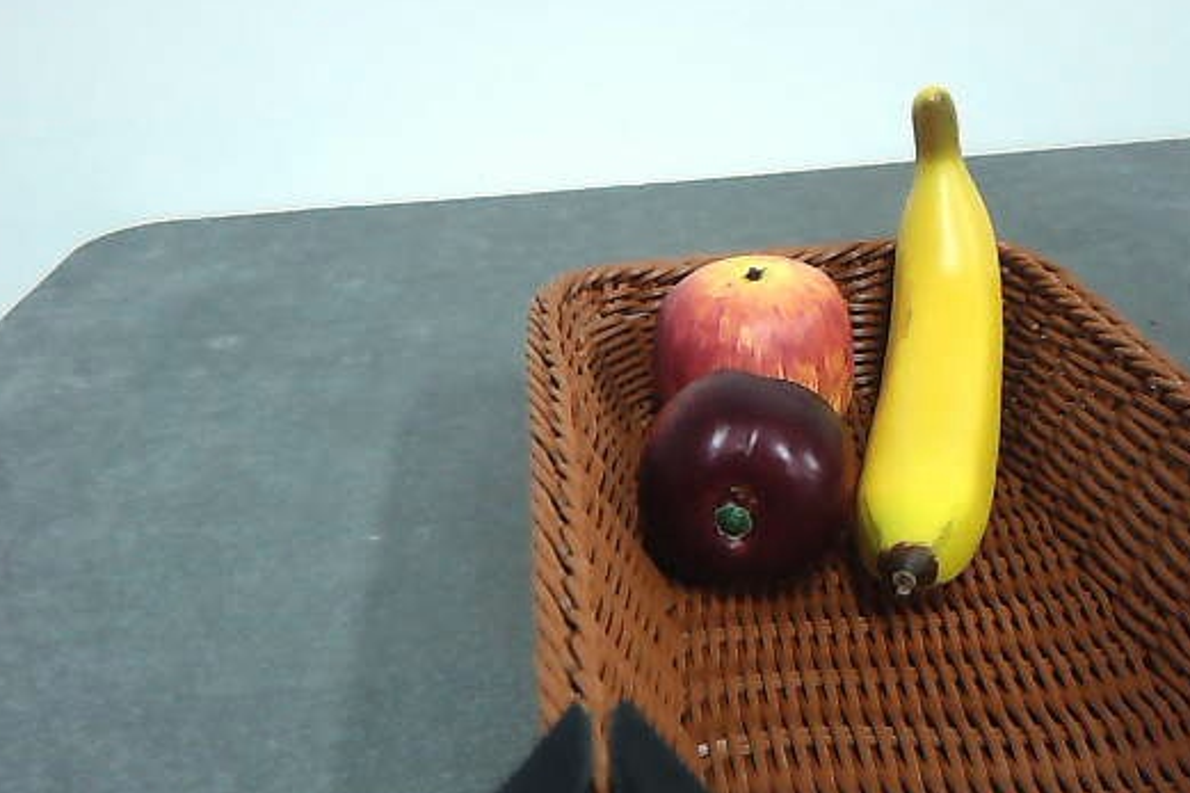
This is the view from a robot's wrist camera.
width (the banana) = 37 mm
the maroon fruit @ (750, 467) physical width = 62 mm
